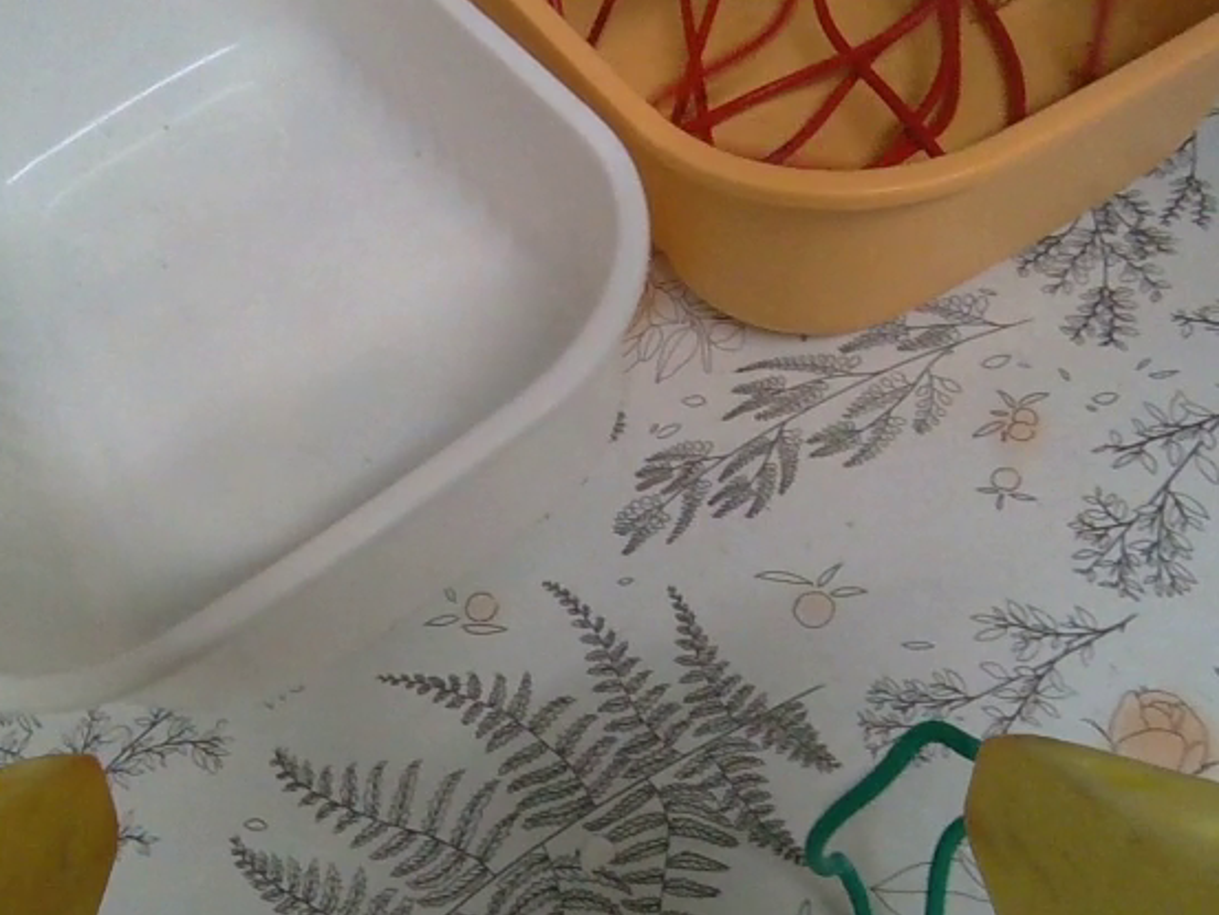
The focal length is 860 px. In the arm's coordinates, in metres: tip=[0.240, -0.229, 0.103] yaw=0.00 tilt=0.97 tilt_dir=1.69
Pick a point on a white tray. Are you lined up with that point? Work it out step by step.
White tray: at (212, 329)
Spot straight below the gripper: (610, 859)
Gap right in the picture ≈ -0.106 m
Gap up in the picture ≈ 0.142 m
Picture right, in the arm's axes = (cos(yaw), sin(yaw)) = (cos(0.00), sin(0.00)) = (1.000, 0.000)
Picture up, in the arm's axes = (-sin(yaw), cos(yaw)) = (0.000, 1.000)
Move = gap right · picture right + gap up · picture up = -0.106 · (1.000, 0.000) + 0.142 · (0.000, 1.000) = (-0.106, 0.142) m
Goal = tip + move = (0.240, -0.229) + (-0.106, 0.142) = (0.134, -0.087) m
Distance to move = √((-0.106)² + 0.142²) = 0.177 m
Lined up (within 0.02 m)? 0.177 ≥ 0.02, so no
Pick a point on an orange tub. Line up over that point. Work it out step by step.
Orange tub: at (834, 248)
Spot straight below the gripper: (610, 859)
Gap right in the picture ≈ 0.054 m
Gap up in the picture ≈ 0.102 m
Picture right, in the arm's axes = (cos(yaw), sin(yaw)) = (cos(0.00), sin(0.00)) = (1.000, 0.000)
Picture up, in the arm's axes = (-sin(yaw), cos(yaw)) = (0.000, 1.000)
Move = gap right · picture right + gap up · picture up = 0.054 · (1.000, 0.000) + 0.102 · (0.000, 1.000) = (0.054, 0.102) m
Goal = tip + move = (0.240, -0.229) + (0.054, 0.102) = (0.294, -0.127) m
Distance to move = √(0.054² + 0.102²) = 0.115 m
Lined up to begin with (within 0.02 m)? 0.115 ≥ 0.02, so no
